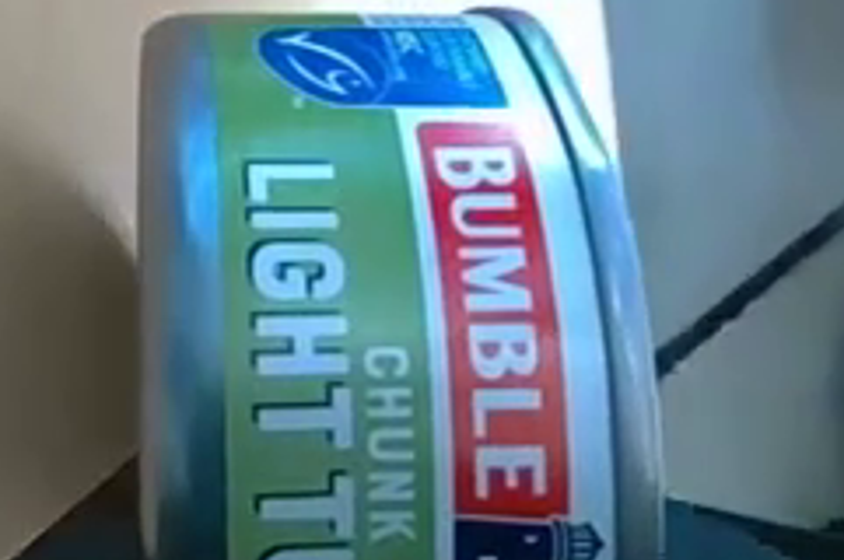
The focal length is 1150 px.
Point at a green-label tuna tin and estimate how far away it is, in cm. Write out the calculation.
Location: (393, 432)
Edges: (141, 468), (655, 462)
Span in the image = √((655 − 141)² + (468 − 462)²) = 514 px
Actual span ≈ 3.4 cm
Depth = focal length × actual span ÷ span in the image = 1150 × 3.4 ÷ 514 = 7.6 cm
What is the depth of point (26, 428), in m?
0.14
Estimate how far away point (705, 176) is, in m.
2.40
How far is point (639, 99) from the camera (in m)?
2.19
